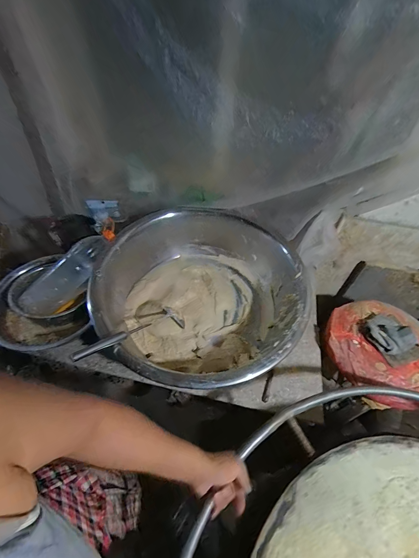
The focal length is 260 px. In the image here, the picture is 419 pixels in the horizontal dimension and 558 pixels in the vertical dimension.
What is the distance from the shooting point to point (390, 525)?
1.347 ft

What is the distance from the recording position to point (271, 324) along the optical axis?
805 millimetres

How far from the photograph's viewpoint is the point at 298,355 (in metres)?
0.797

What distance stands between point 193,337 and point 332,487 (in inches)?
18.83

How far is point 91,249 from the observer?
78.4 centimetres

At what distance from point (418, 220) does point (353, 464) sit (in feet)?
2.348

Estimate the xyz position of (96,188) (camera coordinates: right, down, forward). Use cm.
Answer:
(-46.9, -37.8, 109.0)

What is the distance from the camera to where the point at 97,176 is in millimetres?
1030

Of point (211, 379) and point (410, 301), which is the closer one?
point (211, 379)

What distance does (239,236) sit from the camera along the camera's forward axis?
36.82 inches

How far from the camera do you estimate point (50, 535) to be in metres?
0.197

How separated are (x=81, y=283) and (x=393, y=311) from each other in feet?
3.217

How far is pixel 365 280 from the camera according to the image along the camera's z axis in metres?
0.980

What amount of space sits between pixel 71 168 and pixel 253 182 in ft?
2.190

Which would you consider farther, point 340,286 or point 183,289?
point 340,286

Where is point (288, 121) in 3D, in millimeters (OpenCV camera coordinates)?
(198, -395, 654)

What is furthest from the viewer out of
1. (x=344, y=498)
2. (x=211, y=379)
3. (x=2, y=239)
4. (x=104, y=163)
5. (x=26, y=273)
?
(x=2, y=239)

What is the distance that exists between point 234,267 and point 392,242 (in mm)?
528

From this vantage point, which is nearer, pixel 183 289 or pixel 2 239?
pixel 183 289

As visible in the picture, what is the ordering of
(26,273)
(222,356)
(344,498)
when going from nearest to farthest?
(344,498) → (222,356) → (26,273)

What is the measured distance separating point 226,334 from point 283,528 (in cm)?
46.4

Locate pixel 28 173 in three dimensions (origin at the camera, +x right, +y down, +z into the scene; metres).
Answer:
(-0.694, -0.403, 1.002)

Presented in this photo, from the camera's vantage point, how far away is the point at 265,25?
56.6 centimetres
